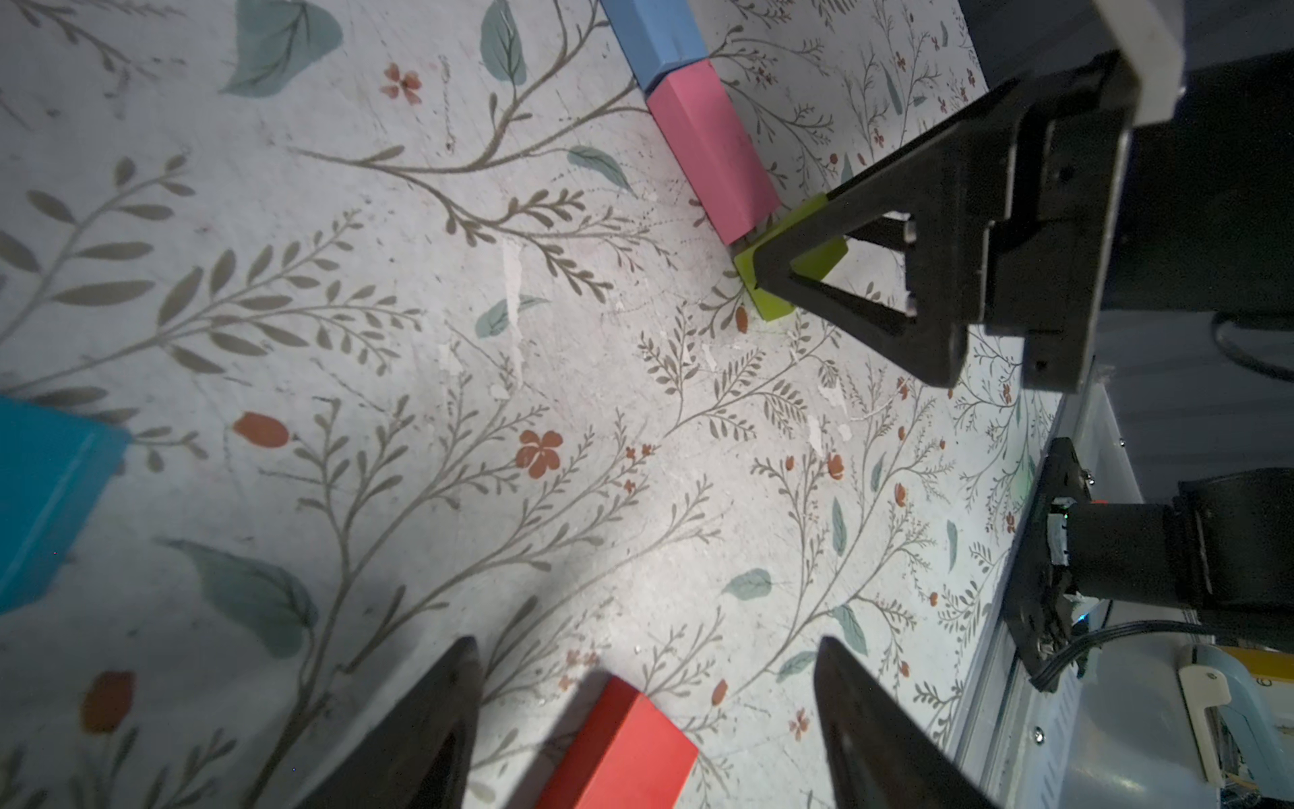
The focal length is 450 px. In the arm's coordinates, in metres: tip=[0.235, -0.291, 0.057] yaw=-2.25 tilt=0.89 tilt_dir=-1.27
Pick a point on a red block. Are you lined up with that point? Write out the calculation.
Red block: at (631, 756)
Going straight down, the gripper lands at: (563, 624)
Error right in the picture ≈ 0.014 m
Error up in the picture ≈ -0.030 m
Picture right, in the arm's axes = (cos(yaw), sin(yaw)) = (cos(-2.25), sin(-2.25)) = (-0.628, -0.778)
Picture up, in the arm's axes = (-sin(yaw), cos(yaw)) = (0.778, -0.628)
Move = error right × picture right + error up × picture up = 0.014 × (-0.628, -0.778) + (-0.030) × (0.778, -0.628) = (-0.032, 0.008) m
Goal = tip + move = (0.235, -0.291) + (-0.032, 0.008) = (0.203, -0.283) m
Distance to move = √((-0.032)² + 0.008²) = 0.033 m
Lined up (within 0.02 m)? 0.033 ≥ 0.02, so no
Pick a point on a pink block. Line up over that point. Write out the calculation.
Pink block: at (689, 105)
Going straight down, the gripper lands at: (563, 624)
Error right in the picture ≈ 0.033 m
Error up in the picture ≈ 0.166 m
Picture right, in the arm's axes = (cos(yaw), sin(yaw)) = (cos(-2.25), sin(-2.25)) = (-0.628, -0.778)
Picture up, in the arm's axes = (-sin(yaw), cos(yaw)) = (0.778, -0.628)
Move = error right × picture right + error up × picture up = 0.033 × (-0.628, -0.778) + 0.166 × (0.778, -0.628) = (0.108, -0.130) m
Goal = tip + move = (0.235, -0.291) + (0.108, -0.130) = (0.343, -0.421) m
Distance to move = √(0.108² + (-0.130)²) = 0.169 m
Lined up before moving (within 0.02 m)? 0.169 ≥ 0.02, so no
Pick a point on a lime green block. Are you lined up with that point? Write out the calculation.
Lime green block: at (775, 307)
Going straight down, the gripper lands at: (563, 624)
Error right in the picture ≈ 0.087 m
Error up in the picture ≈ 0.109 m
Picture right, in the arm's axes = (cos(yaw), sin(yaw)) = (cos(-2.25), sin(-2.25)) = (-0.628, -0.778)
Picture up, in the arm's axes = (-sin(yaw), cos(yaw)) = (0.778, -0.628)
Move = error right × picture right + error up × picture up = 0.087 × (-0.628, -0.778) + 0.109 × (0.778, -0.628) = (0.030, -0.136) m
Goal = tip + move = (0.235, -0.291) + (0.030, -0.136) = (0.265, -0.427) m
Distance to move = √(0.030² + (-0.136)²) = 0.139 m
Lined up (within 0.02 m)? 0.139 ≥ 0.02, so no
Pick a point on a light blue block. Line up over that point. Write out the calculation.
Light blue block: at (654, 46)
Going straight down, the gripper lands at: (563, 624)
Error right in the picture ≈ 0.017 m
Error up in the picture ≈ 0.182 m
Picture right, in the arm's axes = (cos(yaw), sin(yaw)) = (cos(-2.25), sin(-2.25)) = (-0.628, -0.778)
Picture up, in the arm's axes = (-sin(yaw), cos(yaw)) = (0.778, -0.628)
Move = error right × picture right + error up × picture up = 0.017 × (-0.628, -0.778) + 0.182 × (0.778, -0.628) = (0.131, -0.128) m
Goal = tip + move = (0.235, -0.291) + (0.131, -0.128) = (0.366, -0.419) m
Distance to move = √(0.131² + (-0.128)²) = 0.183 m
Lined up before moving (within 0.02 m)? 0.183 ≥ 0.02, so no
